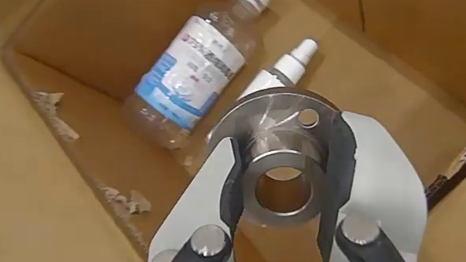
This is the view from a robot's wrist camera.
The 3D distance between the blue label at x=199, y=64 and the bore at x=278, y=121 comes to 0.238 m.
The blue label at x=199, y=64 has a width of 0.061 m.
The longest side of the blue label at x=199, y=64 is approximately 0.090 m.
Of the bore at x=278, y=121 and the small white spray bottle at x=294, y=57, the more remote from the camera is the small white spray bottle.
